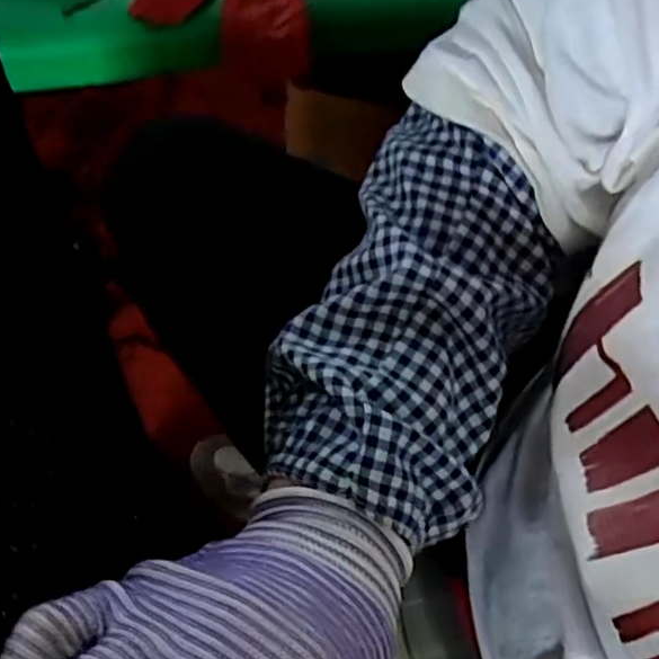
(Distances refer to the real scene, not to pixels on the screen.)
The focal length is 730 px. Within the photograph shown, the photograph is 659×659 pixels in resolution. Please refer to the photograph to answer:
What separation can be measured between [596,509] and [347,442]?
0.286 ft

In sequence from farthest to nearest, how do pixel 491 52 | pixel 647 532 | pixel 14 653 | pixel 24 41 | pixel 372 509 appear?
pixel 24 41 > pixel 491 52 > pixel 372 509 > pixel 647 532 > pixel 14 653

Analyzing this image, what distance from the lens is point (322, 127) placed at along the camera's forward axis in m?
0.823

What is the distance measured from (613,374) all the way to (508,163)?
0.315 feet

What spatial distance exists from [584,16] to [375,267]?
0.114 m

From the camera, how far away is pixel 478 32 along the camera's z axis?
30.2 cm

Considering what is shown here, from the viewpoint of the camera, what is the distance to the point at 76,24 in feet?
1.698

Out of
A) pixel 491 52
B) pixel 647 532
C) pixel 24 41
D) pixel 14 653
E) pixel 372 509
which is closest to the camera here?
pixel 14 653

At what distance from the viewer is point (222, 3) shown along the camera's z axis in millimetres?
521

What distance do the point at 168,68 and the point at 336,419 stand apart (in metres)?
0.358

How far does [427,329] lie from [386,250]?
3.6cm

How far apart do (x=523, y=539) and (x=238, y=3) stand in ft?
1.327

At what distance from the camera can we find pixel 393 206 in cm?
32.3

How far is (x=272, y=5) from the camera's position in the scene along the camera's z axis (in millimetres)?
513

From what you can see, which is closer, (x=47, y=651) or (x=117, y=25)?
(x=47, y=651)

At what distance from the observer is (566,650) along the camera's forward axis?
312 mm

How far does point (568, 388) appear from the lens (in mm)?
275

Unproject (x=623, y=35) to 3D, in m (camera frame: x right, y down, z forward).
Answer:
(0.095, -0.095, 0.245)

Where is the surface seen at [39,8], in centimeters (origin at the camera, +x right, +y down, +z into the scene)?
(-21.4, -23.7, 53.1)

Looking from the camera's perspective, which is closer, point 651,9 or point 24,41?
point 651,9

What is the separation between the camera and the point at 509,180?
0.992 feet

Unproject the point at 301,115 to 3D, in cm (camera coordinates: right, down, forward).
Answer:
(-3.1, -23.2, 79.8)

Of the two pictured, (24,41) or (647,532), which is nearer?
(647,532)
